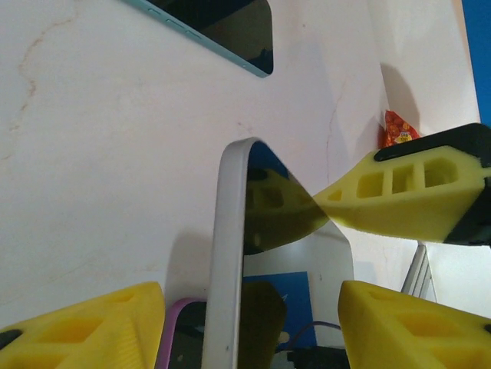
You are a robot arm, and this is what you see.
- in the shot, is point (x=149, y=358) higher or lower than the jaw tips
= lower
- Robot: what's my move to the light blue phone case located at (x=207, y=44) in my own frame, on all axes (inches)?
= left 1.1 / up 2.7 / forward 6.0
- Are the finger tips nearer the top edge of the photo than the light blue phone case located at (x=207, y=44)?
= no
